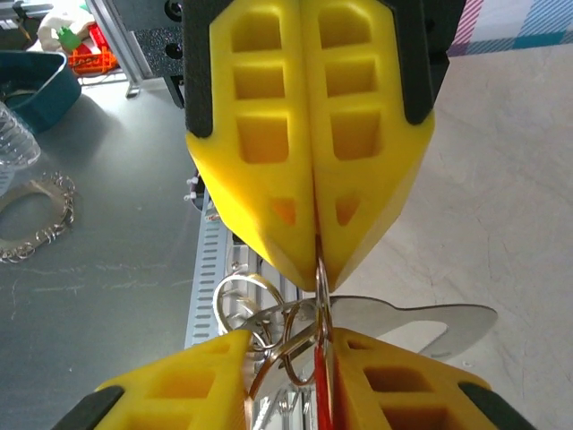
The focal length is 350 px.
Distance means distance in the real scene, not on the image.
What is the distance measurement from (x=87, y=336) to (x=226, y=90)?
441mm

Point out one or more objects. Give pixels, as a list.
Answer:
- flat silver keyring (421, 315)

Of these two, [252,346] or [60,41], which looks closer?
[252,346]

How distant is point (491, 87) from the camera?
1.881 ft

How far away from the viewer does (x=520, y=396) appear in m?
0.335

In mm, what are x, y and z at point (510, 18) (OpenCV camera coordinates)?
(414, -358, 631)

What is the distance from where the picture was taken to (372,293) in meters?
0.407

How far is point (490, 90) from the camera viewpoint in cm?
57.0

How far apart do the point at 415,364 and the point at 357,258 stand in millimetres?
24

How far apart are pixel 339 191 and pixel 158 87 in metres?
0.697

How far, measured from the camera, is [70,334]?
16.46 inches

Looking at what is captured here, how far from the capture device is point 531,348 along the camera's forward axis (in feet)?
1.169

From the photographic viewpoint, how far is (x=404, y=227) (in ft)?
1.475

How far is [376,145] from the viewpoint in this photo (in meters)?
0.072

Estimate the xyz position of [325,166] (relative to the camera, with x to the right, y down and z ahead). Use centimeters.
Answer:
(0.8, -1.0, 6.8)

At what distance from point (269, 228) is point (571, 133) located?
615mm

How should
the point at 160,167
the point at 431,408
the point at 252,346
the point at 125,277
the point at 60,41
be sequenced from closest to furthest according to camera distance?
the point at 431,408 → the point at 252,346 → the point at 125,277 → the point at 160,167 → the point at 60,41

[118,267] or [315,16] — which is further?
[118,267]
